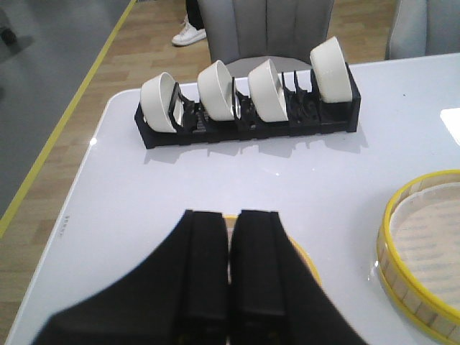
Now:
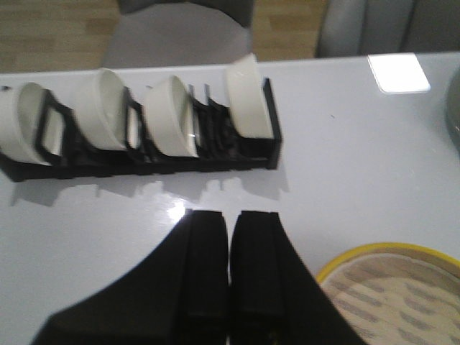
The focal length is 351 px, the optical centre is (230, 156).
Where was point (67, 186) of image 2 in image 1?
[185, 150]
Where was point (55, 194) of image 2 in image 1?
[177, 156]
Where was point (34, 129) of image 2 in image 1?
[168, 103]
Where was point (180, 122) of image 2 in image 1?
[275, 88]
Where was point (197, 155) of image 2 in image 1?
[289, 120]
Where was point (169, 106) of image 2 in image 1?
[267, 75]
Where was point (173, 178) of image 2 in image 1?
[267, 142]
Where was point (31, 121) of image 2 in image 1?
[166, 97]
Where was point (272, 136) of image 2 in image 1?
[351, 99]
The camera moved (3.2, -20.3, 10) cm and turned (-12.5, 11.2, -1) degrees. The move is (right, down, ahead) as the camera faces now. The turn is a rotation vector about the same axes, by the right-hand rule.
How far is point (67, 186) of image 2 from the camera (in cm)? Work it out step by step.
Match in image 1: (185, 150)
Lens distortion: small
With the camera's turn undone = (185, 150) rotated by (12.5, -11.2, 1) degrees = (111, 68)
Parallax in y = 68 - 186 = -118 px
Pixels from centre = 68 - 156 = -88 px
Depth = (focal length × move down - pixels from centre × move ahead) / parallax = (351 × (-20.3) - (-88) × 10) / (-118) = (-7125.3 - (-880)) / (-118) = -6245.3 / (-118) = 52.9 cm
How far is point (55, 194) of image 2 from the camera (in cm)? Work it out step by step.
Match in image 1: (177, 156)
Lens distortion: small
With the camera's turn undone = (177, 156) rotated by (12.5, -11.2, 1) degrees = (102, 74)
Parallax in y = 74 - 194 = -120 px
Pixels from centre = 74 - 156 = -82 px
Depth = (focal length × move down - pixels from centre × move ahead) / parallax = (351 × (-20.3) - (-82) × 10) / (-120) = (-7125.3 - (-820)) / (-120) = -6305.3 / (-120) = 52.5 cm
